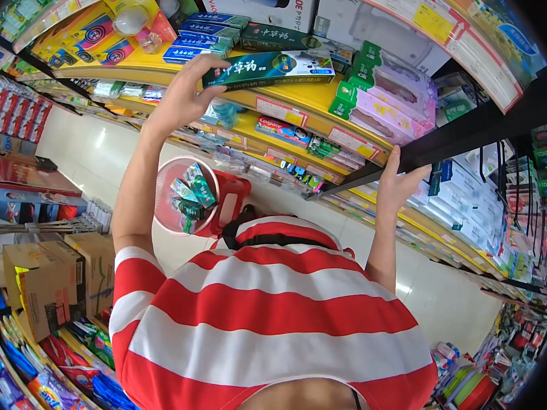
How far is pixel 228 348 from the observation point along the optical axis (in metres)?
0.155

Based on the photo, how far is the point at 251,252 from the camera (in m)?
0.319

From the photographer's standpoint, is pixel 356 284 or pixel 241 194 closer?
pixel 356 284

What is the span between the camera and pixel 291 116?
1.113 feet

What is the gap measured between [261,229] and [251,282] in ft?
0.637

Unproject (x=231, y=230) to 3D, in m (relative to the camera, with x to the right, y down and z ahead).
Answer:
(-0.093, 0.057, 0.464)

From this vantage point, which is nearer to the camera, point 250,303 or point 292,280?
point 250,303

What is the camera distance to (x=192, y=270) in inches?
10.68

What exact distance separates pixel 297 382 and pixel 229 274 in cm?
16.0

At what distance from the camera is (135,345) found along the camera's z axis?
0.124m

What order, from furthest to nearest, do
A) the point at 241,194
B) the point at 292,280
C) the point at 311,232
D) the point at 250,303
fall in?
the point at 241,194, the point at 311,232, the point at 292,280, the point at 250,303

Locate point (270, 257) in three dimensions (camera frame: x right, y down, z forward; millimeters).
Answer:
(-3, 78, 309)

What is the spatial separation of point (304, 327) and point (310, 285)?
68mm

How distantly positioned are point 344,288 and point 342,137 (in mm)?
242

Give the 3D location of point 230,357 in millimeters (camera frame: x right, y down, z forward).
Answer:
(-35, 134, 146)

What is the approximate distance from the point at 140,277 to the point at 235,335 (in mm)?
139

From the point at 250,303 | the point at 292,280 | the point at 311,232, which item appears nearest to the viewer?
the point at 250,303

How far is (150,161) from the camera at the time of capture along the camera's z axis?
258 mm

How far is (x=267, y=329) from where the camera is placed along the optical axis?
7.06 inches

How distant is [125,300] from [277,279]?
18.9 centimetres

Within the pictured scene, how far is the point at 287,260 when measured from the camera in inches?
11.94

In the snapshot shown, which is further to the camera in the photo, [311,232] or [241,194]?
[241,194]

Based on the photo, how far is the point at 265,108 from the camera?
34.3 centimetres
